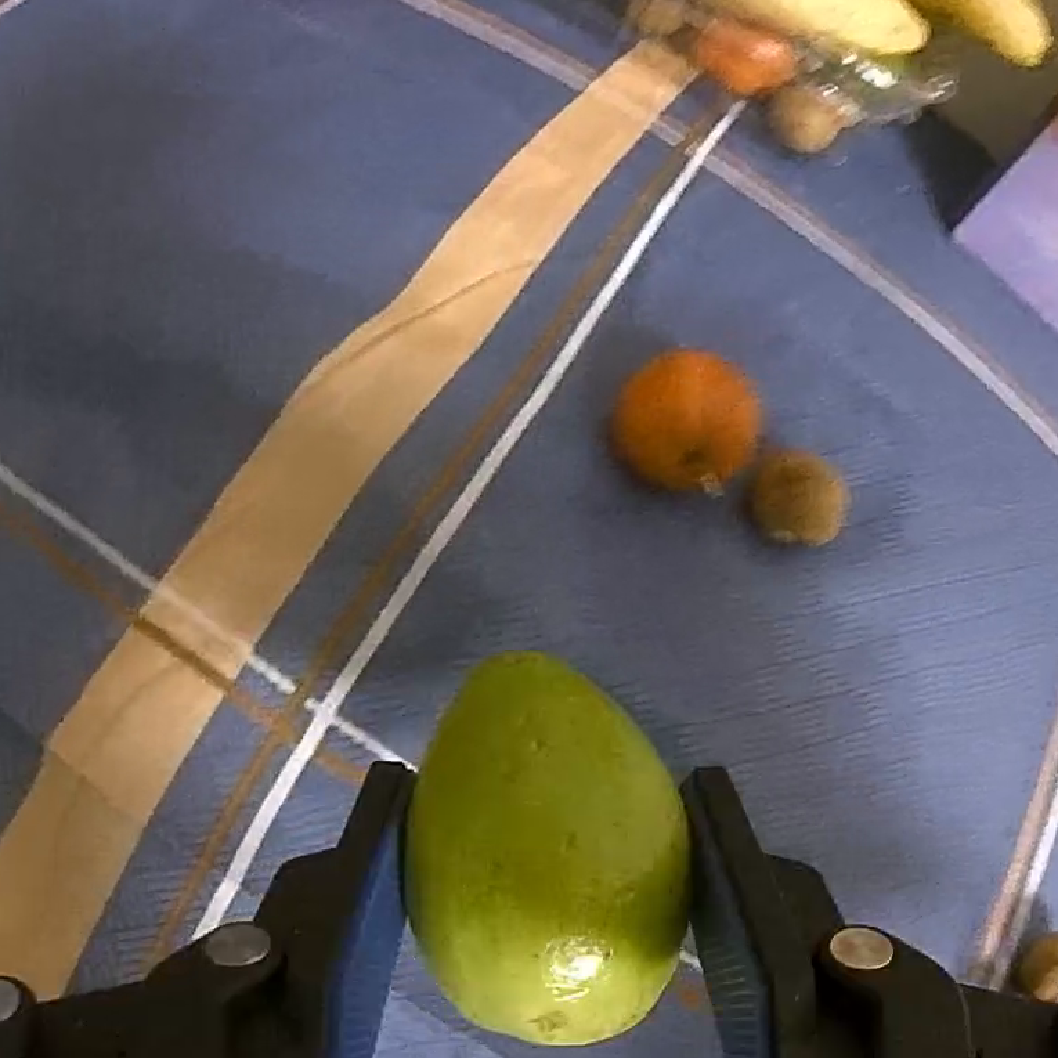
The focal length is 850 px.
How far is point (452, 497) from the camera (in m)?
0.193
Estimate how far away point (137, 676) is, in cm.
15.9
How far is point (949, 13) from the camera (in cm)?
23.9
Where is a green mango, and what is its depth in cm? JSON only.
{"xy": [542, 845], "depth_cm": 8.8}
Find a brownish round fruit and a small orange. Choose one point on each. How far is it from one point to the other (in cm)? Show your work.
Brownish round fruit: pixel (797, 502), depth ≈ 20.7 cm
Small orange: pixel (689, 415), depth ≈ 19.2 cm
Gap in the image plane ≈ 3.6 cm
Depth gap = 20.7 - 19.2 = 1.5 cm
Straight-line distance = √(gap in the image plane² + depth gap²) = √(3.6² + 1.5²) = 3.9 cm
